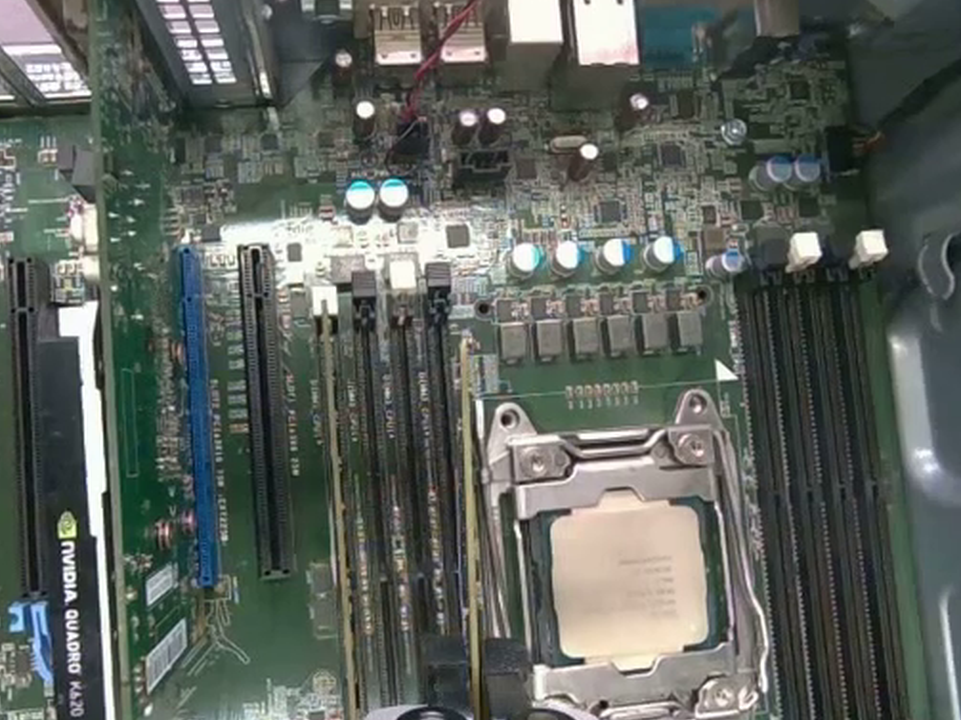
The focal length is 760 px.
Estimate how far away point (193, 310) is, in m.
0.20
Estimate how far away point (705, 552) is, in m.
0.22
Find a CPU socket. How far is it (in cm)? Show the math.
Pixel: (627, 570)
Opposite edges: (490, 578), (749, 560)
Size in the image = √((749 - 490)² + (578 - 560)²) = 260 px
Physical size ≈ 7.5 cm
Depth = focal length · physical size / size in the image = 760 · 7.5 / 260 = 21.9 cm
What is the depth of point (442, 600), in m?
0.21
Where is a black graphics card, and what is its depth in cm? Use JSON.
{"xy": [67, 543], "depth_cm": 13.7}
